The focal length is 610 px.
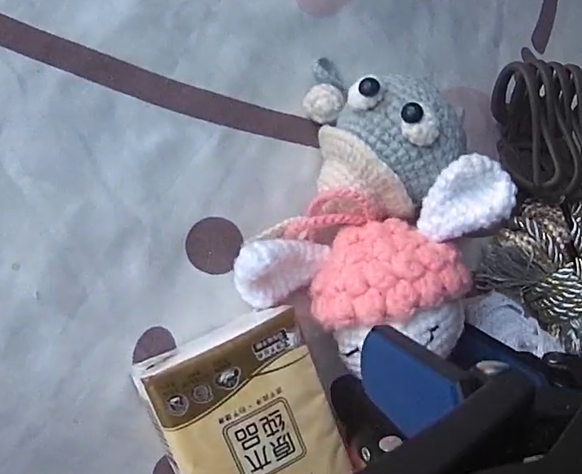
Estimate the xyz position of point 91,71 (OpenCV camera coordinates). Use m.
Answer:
(-0.069, -0.058, 0.200)

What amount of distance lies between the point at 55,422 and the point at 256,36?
0.16 metres

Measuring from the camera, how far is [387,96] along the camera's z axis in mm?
203

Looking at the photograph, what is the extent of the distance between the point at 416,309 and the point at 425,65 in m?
0.13

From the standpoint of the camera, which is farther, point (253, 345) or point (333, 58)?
point (333, 58)

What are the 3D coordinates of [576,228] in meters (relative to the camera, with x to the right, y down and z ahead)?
(0.133, -0.002, 0.261)

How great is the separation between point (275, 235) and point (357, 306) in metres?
0.04

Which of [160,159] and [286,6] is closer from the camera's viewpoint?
[160,159]

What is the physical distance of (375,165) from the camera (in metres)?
0.20

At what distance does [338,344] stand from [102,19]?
14.6 cm

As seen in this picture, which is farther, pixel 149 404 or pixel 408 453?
pixel 149 404

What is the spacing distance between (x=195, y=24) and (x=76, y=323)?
11.8cm

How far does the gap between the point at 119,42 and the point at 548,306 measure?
219 mm

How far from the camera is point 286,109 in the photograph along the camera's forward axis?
23.3 cm

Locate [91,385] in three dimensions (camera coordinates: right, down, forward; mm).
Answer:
(-64, 50, 191)

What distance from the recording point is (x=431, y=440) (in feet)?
0.27

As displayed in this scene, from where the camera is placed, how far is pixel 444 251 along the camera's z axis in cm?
20.1

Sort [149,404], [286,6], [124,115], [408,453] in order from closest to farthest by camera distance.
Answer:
[408,453] < [149,404] < [124,115] < [286,6]

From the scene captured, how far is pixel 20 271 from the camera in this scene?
18.4 cm

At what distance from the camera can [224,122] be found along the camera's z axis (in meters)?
0.22

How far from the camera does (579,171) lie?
246mm

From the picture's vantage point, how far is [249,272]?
201mm

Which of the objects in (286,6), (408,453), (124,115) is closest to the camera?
(408,453)
